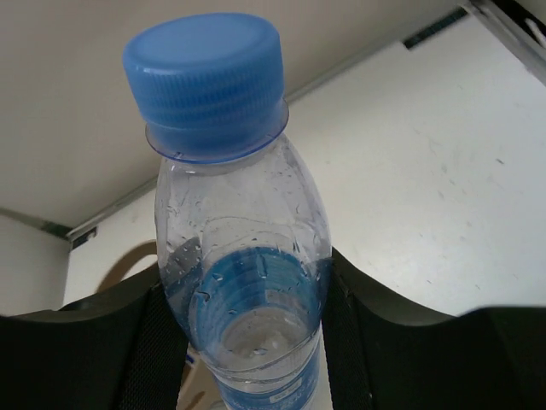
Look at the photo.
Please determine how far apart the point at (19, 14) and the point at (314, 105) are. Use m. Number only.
0.515
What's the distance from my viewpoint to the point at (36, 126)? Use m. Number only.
0.685
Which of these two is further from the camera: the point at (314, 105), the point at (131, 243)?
point at (131, 243)
